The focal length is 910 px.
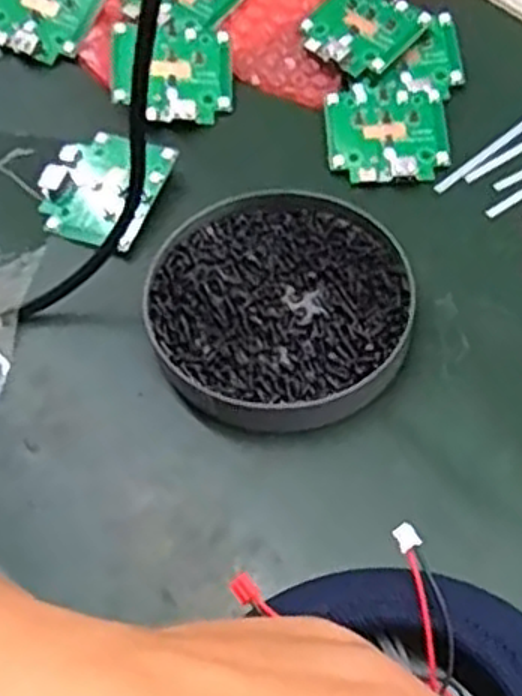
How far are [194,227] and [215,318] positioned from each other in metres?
0.05

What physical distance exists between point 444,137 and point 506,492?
197 mm

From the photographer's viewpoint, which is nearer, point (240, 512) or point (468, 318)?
point (240, 512)

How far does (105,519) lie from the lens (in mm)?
366

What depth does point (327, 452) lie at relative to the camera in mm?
372

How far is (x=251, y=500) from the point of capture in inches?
14.43

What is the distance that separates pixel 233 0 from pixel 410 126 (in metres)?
0.12

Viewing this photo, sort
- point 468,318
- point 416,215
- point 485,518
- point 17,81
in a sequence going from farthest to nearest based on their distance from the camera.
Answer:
1. point 17,81
2. point 416,215
3. point 468,318
4. point 485,518

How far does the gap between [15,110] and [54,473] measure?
0.21m

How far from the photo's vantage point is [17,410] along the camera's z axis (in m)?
0.40

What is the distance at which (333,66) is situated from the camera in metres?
0.49

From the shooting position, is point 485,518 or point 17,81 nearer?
point 485,518

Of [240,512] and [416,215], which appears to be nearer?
[240,512]

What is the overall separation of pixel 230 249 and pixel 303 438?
9.4cm

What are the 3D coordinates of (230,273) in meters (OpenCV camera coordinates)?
(-0.012, -0.031, 0.408)

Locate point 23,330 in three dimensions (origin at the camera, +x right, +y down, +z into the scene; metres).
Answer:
(-0.104, -0.006, 0.422)

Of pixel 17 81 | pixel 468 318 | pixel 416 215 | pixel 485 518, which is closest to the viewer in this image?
pixel 485 518

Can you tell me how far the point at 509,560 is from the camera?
336 mm

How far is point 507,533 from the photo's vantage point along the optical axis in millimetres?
343

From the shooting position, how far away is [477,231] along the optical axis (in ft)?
1.43

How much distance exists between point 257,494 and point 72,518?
2.88 inches

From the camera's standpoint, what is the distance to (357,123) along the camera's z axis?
0.47m

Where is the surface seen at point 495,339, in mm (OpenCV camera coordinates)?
(104, -4, 398)
